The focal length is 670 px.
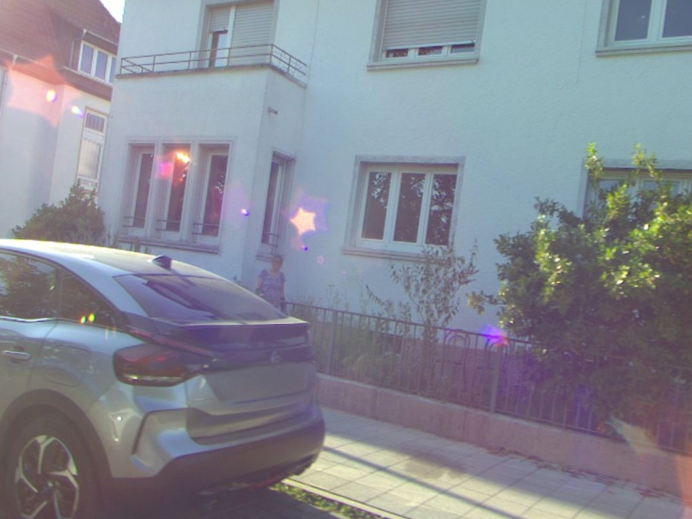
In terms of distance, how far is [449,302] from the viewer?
27.7 ft

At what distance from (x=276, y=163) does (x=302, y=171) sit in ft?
1.53

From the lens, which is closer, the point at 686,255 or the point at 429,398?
the point at 686,255

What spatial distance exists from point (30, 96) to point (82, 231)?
14.8 m

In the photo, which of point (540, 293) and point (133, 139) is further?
point (133, 139)

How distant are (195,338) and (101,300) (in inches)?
26.6

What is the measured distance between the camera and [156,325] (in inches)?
132

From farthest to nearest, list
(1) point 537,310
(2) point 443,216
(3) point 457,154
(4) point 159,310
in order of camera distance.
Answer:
(2) point 443,216, (3) point 457,154, (1) point 537,310, (4) point 159,310

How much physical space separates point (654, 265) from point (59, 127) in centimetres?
2224

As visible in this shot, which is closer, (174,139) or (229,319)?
(229,319)

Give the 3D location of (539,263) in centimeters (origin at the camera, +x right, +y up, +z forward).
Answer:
(199, -5, 685)

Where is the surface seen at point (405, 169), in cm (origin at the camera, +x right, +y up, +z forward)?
(99, 142, 1113)

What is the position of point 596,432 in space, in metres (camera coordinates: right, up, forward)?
(2.38, -1.58, 6.25)

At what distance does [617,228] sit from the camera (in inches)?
276

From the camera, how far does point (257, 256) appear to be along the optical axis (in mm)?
11527

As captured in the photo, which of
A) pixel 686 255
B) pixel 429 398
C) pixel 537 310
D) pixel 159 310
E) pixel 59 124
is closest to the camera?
pixel 159 310

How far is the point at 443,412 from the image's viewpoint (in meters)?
6.85

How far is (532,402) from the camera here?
7.50 meters

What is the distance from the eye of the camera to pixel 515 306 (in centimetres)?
632

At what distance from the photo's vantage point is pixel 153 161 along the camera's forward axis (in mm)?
12684

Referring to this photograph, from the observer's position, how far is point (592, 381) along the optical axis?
6132mm

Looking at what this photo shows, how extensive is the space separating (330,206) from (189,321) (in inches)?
328

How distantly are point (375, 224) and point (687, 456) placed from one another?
910cm
